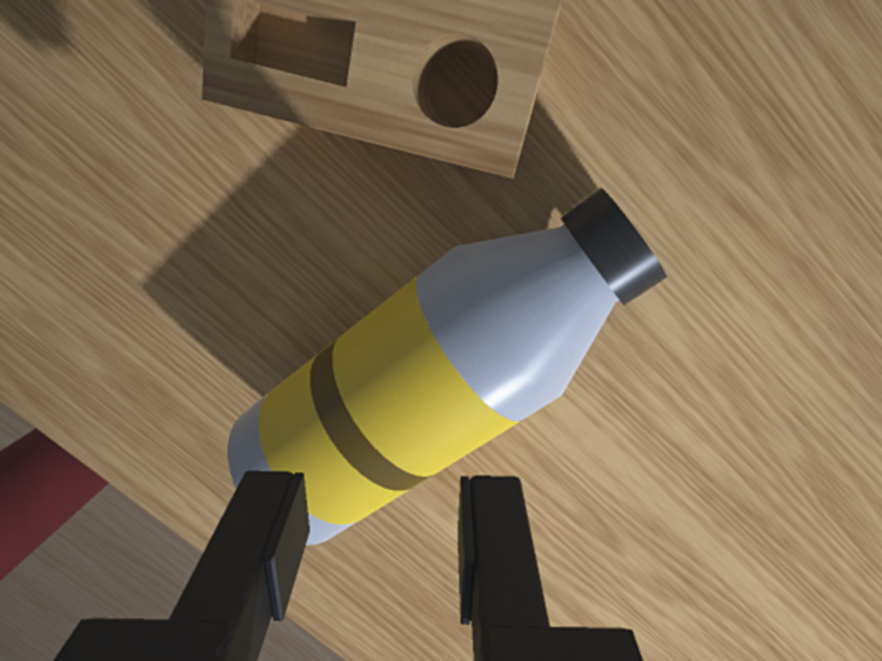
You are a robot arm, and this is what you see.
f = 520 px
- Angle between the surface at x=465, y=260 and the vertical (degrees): 19
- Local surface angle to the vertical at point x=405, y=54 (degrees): 90
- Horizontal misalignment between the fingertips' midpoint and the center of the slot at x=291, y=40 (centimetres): 9.7
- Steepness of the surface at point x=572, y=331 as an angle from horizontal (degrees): 35
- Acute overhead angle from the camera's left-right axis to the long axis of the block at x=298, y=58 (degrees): 13
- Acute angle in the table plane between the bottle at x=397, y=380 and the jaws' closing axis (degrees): 41
